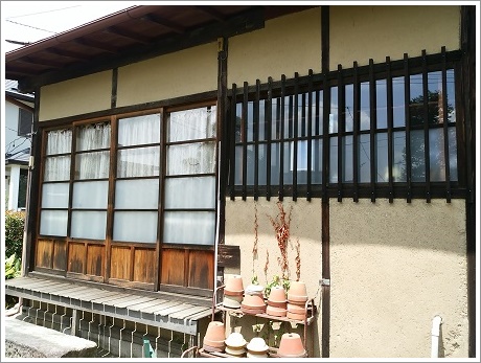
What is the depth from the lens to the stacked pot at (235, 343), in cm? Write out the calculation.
Edge pixels: (235, 332), (235, 356)
True size parallel to the image plane ≈ 17.3 cm
Size in pixels = 356 − 332 = 24 px
Focal length ≈ 360 px
Depth = focal length × true size ÷ size in pixels = 360 × 17.3 ÷ 24 = 259.5 cm
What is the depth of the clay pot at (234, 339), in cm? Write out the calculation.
Edge pixels: (224, 342), (247, 342)
True size parallel to the image plane ≈ 15.8 cm
Size in pixels = 247 − 224 = 23 px
Depth = focal length × true size ÷ size in pixels = 360 × 15.8 ÷ 23 = 247.3 cm
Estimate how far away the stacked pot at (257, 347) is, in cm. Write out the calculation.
Edge pixels: (246, 347), (269, 347)
True size parallel to the image plane ≈ 15.4 cm
Size in pixels = 269 − 246 = 23 px
Depth = focal length × true size ÷ size in pixels = 360 × 15.4 ÷ 23 = 241.0 cm
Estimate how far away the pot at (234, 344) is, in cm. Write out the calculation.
Edge pixels: (235, 332), (235, 356)
True size parallel to the image plane ≈ 17.2 cm
Size in pixels = 356 − 332 = 24 px
Depth = focal length × true size ÷ size in pixels = 360 × 17.2 ÷ 24 = 258.0 cm
